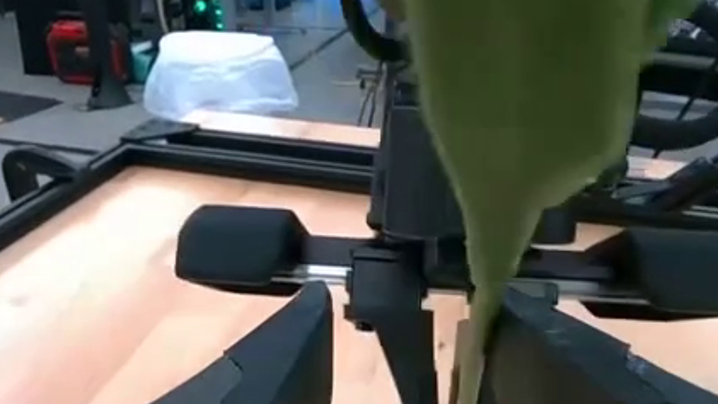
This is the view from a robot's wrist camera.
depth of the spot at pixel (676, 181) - 461 millimetres
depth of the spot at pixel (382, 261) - 186 millimetres
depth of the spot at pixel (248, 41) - 2211 millimetres
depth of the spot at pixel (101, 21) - 3351 millimetres
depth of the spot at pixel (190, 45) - 2173 millimetres
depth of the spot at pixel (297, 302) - 97 millimetres
